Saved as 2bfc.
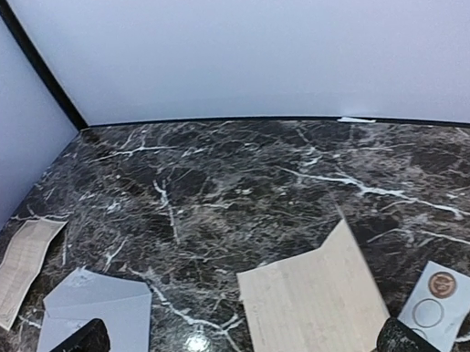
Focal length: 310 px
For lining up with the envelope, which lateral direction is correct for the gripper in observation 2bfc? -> Left
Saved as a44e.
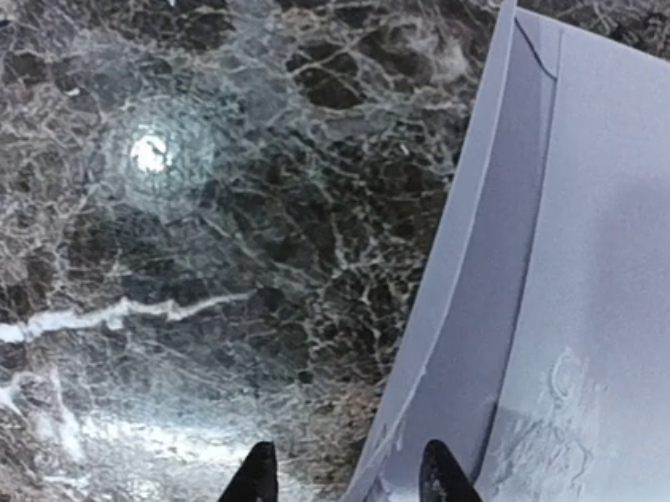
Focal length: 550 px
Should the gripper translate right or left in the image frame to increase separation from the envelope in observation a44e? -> Left
